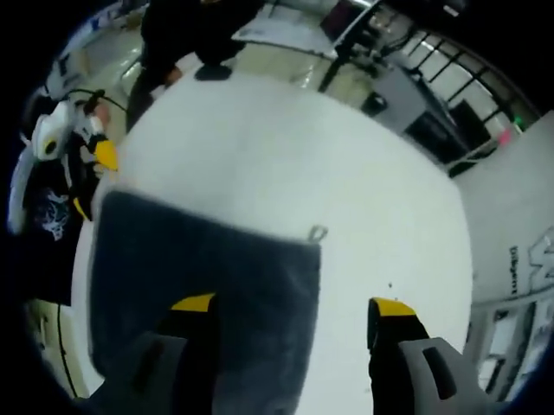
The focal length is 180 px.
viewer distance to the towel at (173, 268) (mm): 195
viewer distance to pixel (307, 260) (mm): 252
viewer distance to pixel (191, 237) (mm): 216
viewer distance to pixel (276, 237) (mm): 251
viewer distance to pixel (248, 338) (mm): 194
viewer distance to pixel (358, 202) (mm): 334
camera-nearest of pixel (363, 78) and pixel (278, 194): pixel (278, 194)
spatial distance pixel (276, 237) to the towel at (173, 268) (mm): 147
